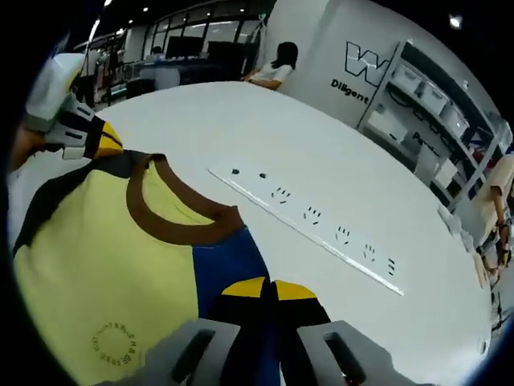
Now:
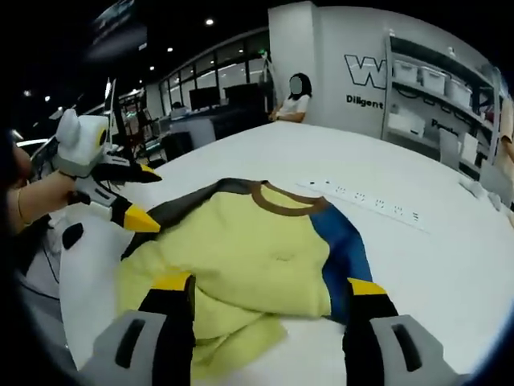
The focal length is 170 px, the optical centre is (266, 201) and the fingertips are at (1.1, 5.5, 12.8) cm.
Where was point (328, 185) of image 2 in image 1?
[261, 181]
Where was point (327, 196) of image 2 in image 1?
[247, 205]
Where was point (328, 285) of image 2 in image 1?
out of view
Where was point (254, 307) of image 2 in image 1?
out of view
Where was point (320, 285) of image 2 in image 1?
out of view
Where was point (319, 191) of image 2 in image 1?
[239, 192]
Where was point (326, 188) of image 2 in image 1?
[256, 187]
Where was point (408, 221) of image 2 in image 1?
[377, 273]
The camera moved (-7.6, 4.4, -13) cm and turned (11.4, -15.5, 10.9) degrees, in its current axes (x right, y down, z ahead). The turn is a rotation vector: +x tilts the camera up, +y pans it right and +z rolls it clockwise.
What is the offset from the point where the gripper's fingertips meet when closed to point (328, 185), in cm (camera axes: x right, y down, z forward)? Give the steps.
In image 1: (261, 181)
Lens distortion: small
Corrected for the turn = (261, 181) rotated by (-11.4, 15.5, -10.9) degrees = (307, 212)
Disparity in y = 212 - 185 = 27 px
Pixels from centre = 212 - 201 = 11 px
Depth = (focal length * move down - pixels from centre * move ahead) / disparity = (170 * 4.4 - 11 * (-13)) / 27 = (748 - (-143)) / 27 = 891 / 27 = 33.0 cm
Right of the camera: about 12.6 cm
Down from the camera: about -3.3 cm
Offset = (right, down, depth) - fingertips = (12.6, -3.3, 33.0) - (1.1, 5.5, 12.8) = (11.5, -8.8, 20.2) cm
Between the fingers? no
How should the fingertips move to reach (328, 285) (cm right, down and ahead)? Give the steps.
In image 1: out of view, so can't triangulate
Depth by eye: about 14.9 cm
Right of the camera: about 6.3 cm
Down from the camera: about 8.6 cm
Offset = (right, down, depth) - fingertips = (6.3, 8.6, 14.9) - (1.1, 5.5, 12.8) = (5.2, 3.1, 2.1) cm
Between the fingers? no
